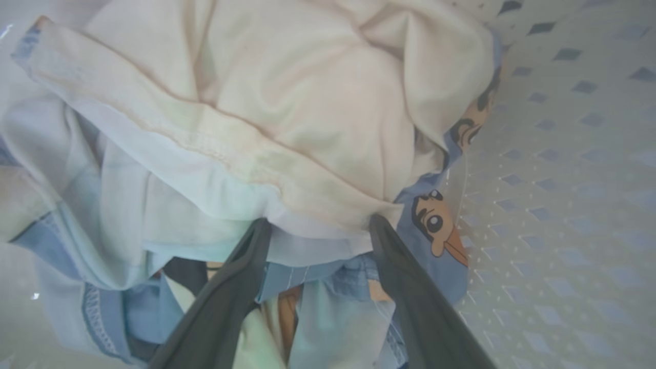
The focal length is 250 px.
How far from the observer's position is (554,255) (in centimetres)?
15.8

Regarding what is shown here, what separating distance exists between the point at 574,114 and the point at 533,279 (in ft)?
0.349

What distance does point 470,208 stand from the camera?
0.167 m

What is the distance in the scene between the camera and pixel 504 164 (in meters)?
0.157

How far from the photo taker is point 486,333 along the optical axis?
0.169m

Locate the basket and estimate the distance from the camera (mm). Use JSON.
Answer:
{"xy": [564, 153], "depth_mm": 145}

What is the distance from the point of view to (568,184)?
14.9 cm

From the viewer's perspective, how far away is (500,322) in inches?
6.55

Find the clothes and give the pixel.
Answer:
(287,102)

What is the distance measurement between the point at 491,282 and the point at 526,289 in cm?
2.3

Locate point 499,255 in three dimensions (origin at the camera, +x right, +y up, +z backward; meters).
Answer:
(0.113, -0.051, -0.164)

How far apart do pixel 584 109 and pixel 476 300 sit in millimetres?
130

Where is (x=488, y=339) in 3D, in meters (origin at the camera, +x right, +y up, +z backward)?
(0.110, -0.110, -0.169)

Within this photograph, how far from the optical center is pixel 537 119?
0.468 feet

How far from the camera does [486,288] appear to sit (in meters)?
0.167

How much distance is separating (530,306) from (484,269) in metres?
0.039
